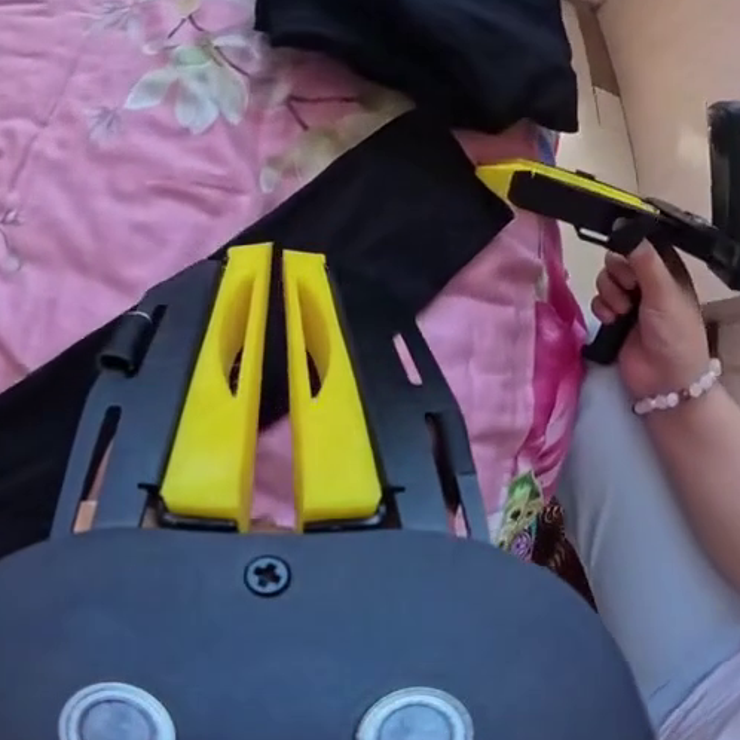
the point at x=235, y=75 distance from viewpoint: 24.1 cm
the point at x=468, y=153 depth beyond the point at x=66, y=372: 6.3 cm
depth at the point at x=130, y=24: 22.0 cm
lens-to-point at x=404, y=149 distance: 27.2 cm
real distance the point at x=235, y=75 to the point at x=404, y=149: 14.0 cm
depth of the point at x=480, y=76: 23.8 cm
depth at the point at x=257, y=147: 25.1 cm
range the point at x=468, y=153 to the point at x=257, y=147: 16.0 cm
